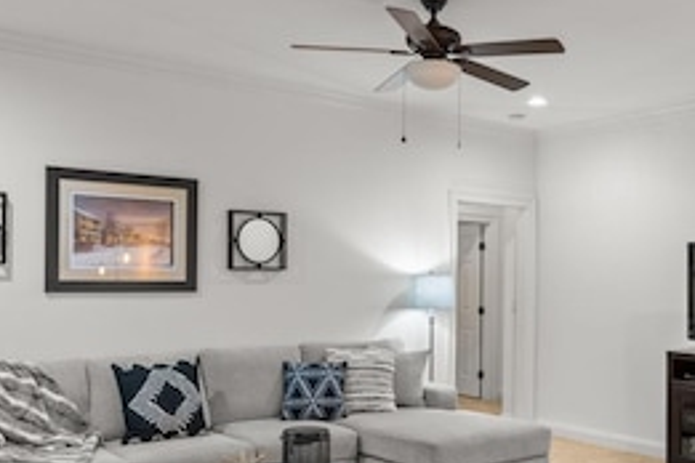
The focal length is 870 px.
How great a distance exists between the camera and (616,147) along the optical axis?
656 cm

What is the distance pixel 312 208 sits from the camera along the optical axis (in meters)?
6.14

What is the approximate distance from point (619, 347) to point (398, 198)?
203cm

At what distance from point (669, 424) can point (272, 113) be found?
3.34 m

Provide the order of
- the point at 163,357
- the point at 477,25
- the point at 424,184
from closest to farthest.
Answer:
the point at 477,25, the point at 163,357, the point at 424,184

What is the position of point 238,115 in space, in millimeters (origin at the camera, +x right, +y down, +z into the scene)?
(-654, -726, 5882)

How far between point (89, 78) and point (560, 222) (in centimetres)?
362

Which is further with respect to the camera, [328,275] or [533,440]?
[328,275]

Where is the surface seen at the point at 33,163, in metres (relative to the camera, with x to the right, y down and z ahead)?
(-1.67, -0.35, 5.25)

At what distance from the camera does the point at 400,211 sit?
6.51m

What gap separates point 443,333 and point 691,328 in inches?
76.6

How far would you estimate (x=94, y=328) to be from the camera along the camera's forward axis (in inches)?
210

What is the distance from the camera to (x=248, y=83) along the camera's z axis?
19.4ft

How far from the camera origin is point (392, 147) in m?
6.50

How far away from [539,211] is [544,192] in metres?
0.16

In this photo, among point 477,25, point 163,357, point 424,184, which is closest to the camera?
point 477,25

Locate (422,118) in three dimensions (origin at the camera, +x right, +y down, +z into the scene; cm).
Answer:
(59, -84, 665)

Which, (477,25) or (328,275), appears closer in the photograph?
(477,25)

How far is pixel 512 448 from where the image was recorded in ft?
15.4

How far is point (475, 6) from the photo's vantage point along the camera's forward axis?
4.16 m

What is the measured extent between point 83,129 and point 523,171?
344cm

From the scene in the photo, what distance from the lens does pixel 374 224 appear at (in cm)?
638
